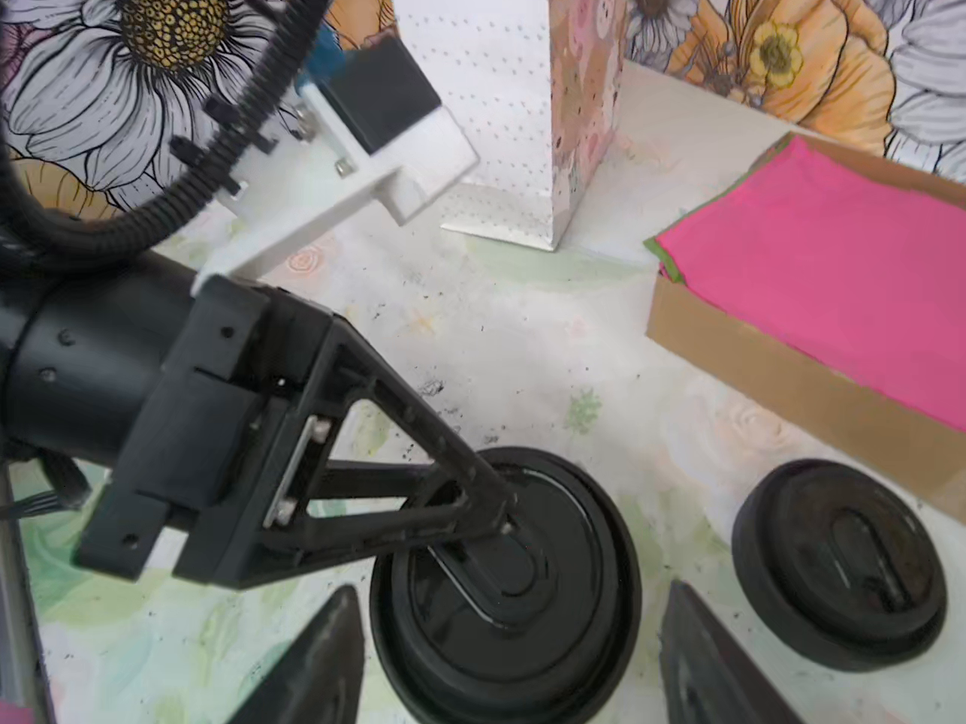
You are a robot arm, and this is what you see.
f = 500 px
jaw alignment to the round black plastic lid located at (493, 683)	Left 6 millimetres; down 61 millimetres
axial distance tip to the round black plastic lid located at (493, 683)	21 millimetres
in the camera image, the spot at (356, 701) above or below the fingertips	Below
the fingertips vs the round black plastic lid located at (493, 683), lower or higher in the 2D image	Higher
